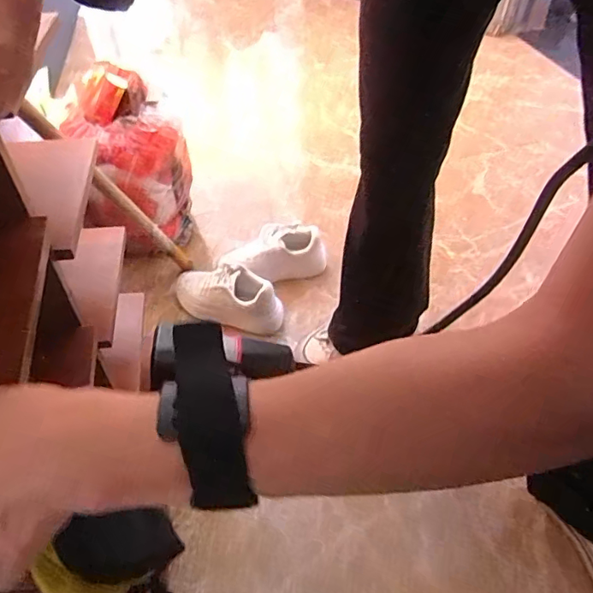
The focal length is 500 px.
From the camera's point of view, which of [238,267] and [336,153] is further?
[336,153]

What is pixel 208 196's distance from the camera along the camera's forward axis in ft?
4.188

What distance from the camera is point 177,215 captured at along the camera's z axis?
1098mm

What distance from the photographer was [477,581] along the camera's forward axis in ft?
2.473

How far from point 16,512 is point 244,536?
0.626 meters

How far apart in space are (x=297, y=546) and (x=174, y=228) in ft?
2.254

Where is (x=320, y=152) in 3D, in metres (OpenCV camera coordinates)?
(0.056, -0.399, 1.414)

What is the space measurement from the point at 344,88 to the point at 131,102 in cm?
83.1

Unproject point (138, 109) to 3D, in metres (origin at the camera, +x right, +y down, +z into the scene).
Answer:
(-0.303, -0.355, 0.917)

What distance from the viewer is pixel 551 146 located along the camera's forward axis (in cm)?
132.0

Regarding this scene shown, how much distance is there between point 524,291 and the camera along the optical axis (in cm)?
105.5

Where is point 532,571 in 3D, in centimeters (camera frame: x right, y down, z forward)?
(32.8, 39.1, 76.8)

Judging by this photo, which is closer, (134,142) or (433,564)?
(433,564)

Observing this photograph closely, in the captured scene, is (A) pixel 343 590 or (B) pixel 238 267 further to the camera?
(B) pixel 238 267

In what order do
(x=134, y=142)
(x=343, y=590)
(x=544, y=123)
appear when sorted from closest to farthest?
(x=343, y=590)
(x=134, y=142)
(x=544, y=123)

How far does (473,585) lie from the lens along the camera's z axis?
0.750 metres

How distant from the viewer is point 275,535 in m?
0.758

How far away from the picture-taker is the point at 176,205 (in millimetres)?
1085

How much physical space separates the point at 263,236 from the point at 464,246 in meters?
0.441

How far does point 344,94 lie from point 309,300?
2.603 feet

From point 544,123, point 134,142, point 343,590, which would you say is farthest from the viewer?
point 544,123

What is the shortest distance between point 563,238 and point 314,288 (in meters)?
0.540

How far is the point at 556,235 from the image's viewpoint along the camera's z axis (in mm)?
1188
